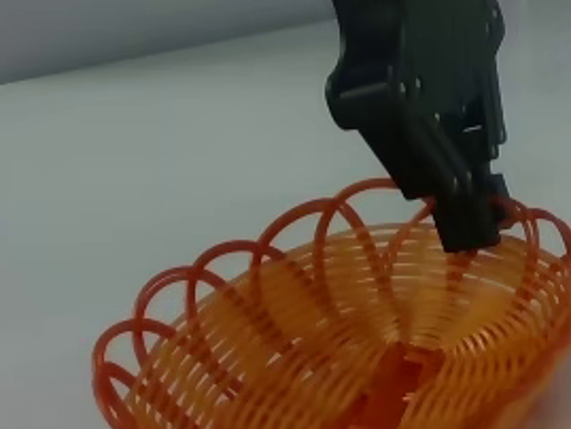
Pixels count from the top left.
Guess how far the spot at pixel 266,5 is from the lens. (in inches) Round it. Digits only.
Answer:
34
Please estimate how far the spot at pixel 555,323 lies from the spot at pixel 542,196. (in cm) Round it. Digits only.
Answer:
18
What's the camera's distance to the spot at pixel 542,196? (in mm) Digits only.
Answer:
534
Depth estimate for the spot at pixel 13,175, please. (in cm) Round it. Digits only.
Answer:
64
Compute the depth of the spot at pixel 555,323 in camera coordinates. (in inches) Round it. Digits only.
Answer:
14
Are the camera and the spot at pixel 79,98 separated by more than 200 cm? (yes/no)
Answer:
No.
